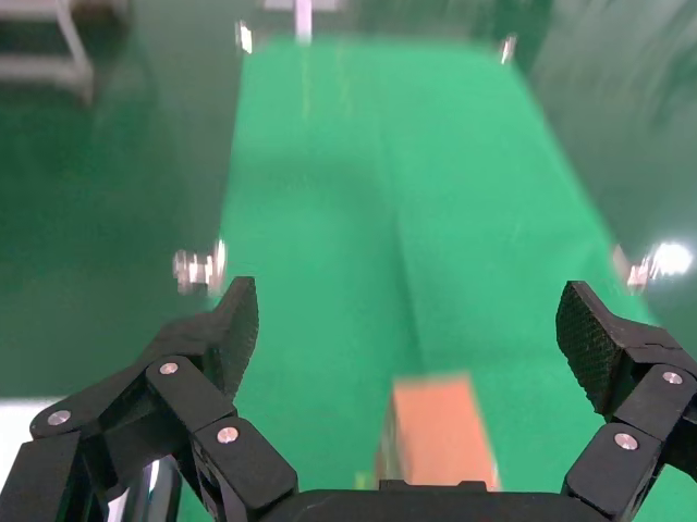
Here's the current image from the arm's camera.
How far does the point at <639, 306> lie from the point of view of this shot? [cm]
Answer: 61.4 centimetres
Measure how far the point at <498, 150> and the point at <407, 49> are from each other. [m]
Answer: 0.384 metres
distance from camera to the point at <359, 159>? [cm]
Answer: 82.7 centimetres
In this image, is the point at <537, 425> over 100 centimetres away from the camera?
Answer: no
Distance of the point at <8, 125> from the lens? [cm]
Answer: 181.0 centimetres
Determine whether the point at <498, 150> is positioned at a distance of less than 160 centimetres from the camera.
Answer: yes
